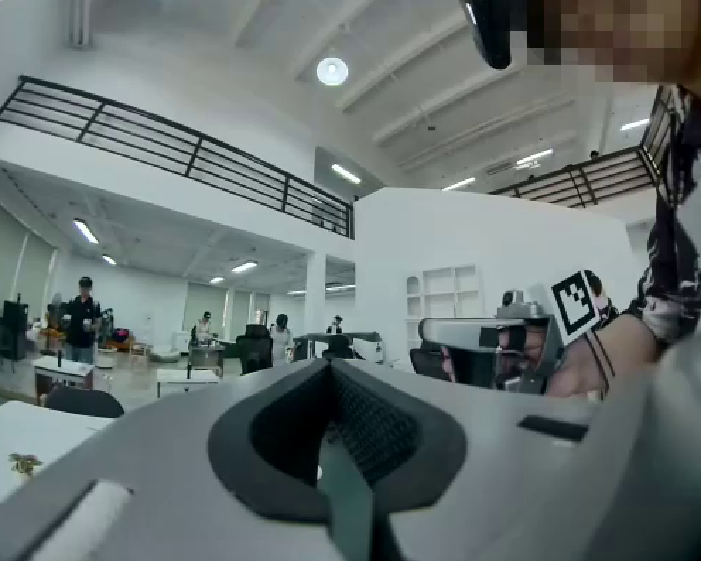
I wonder if the point at (158, 167) is further away from the camera than the point at (469, 115).
a: Yes
b: No
b: No
What's the depth of the point at (256, 127) in this frame?
a: 4.90 m
b: 3.19 m
b: 3.19 m
What's the depth of the point at (270, 216) in this frame?
a: 1.85 m
b: 2.98 m
c: 1.15 m
d: 4.80 m
b: 2.98 m
Say the depth of the point at (314, 226).
a: 0.79 m
b: 7.73 m
c: 1.69 m
d: 3.61 m
d: 3.61 m
At what distance from the camera does the point at (146, 120) appear?
a: 3.71 m
b: 17.87 m
c: 1.69 m
d: 8.14 m
c: 1.69 m
I'm wondering how far the point at (256, 127) is from the point at (413, 253).
a: 6.14 m
b: 3.71 m
c: 2.24 m
b: 3.71 m
What is the Euclidean distance between the point at (158, 167) and the point at (469, 115)?
a: 22.31 m
b: 10.42 m
c: 15.25 m
d: 7.13 m
d: 7.13 m
